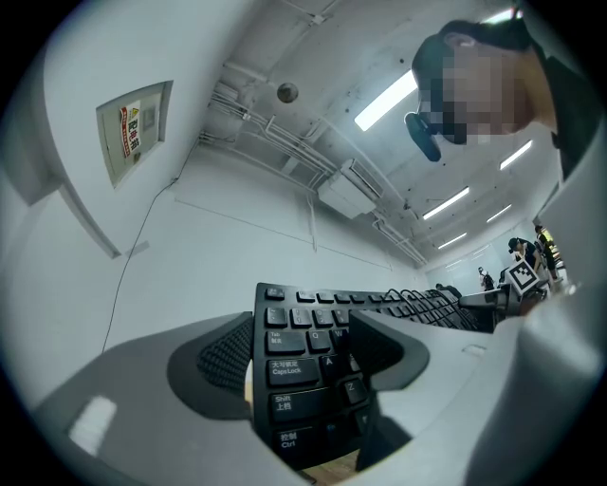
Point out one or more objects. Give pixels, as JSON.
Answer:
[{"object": "keyboard", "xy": [295, 364]}]

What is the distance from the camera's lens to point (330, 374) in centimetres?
6.3
